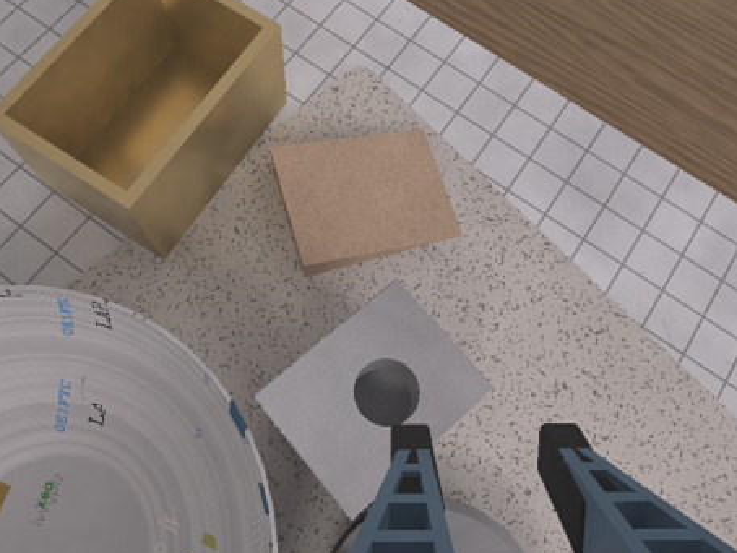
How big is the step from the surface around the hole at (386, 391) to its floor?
roughly 0.023 m
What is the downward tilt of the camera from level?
roughly 73°
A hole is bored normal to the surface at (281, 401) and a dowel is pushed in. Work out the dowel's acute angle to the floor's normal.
roughly 0°
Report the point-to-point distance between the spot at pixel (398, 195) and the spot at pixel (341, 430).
roughly 0.139 m
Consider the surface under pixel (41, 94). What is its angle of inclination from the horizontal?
roughly 90°
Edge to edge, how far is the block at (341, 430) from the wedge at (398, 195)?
roughly 0.031 m
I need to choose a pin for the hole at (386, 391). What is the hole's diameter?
roughly 0.022 m
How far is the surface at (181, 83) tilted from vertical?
roughly 90°
